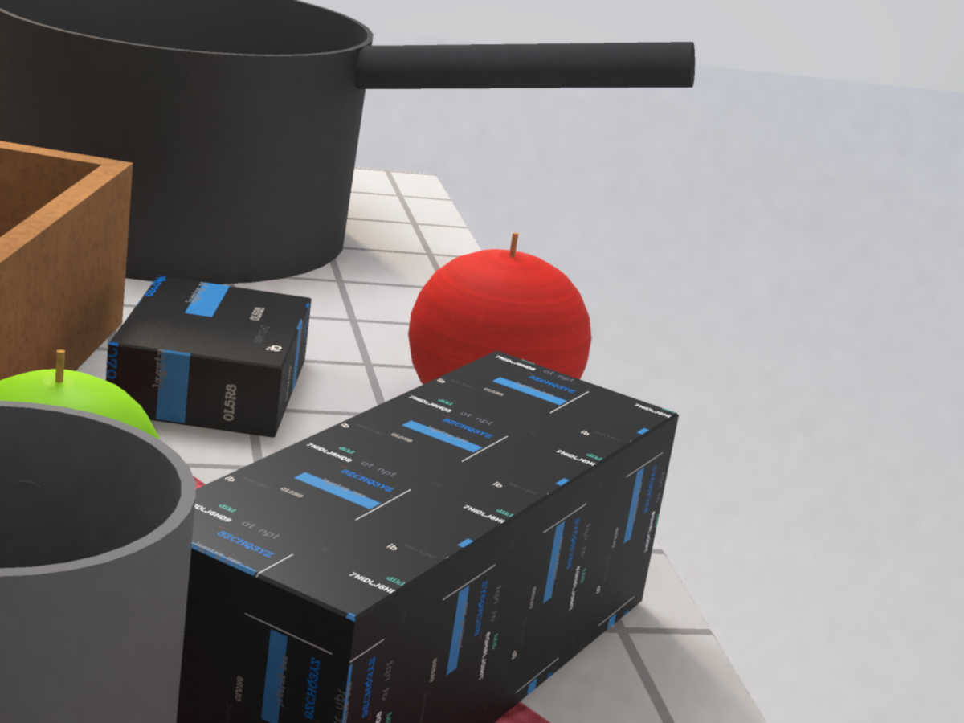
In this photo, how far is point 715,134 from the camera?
433.0 centimetres

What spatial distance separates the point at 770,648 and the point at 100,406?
142.3 cm

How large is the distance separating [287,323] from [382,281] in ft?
0.556

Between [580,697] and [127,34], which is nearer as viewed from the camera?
[580,697]

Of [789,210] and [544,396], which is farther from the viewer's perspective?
[789,210]

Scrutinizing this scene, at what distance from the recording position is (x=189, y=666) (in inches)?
16.73

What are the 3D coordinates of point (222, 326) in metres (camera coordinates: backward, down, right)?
(-0.676, -0.014, -0.106)

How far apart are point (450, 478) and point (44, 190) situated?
324 millimetres

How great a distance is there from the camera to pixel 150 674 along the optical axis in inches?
13.26

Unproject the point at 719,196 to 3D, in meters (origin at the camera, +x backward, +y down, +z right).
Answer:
(-3.716, -0.372, 0.535)

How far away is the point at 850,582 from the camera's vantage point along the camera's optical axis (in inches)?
79.09

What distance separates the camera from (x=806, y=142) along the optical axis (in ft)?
14.428

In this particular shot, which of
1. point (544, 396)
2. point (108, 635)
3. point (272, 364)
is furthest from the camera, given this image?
point (272, 364)

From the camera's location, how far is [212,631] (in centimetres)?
41.8

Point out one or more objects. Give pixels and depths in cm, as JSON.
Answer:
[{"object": "mug", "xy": [104, 604], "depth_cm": 31.8}]

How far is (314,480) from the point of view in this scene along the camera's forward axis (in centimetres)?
45.8

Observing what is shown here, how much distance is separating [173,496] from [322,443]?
0.412 feet

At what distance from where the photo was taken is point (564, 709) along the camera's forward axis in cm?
50.1
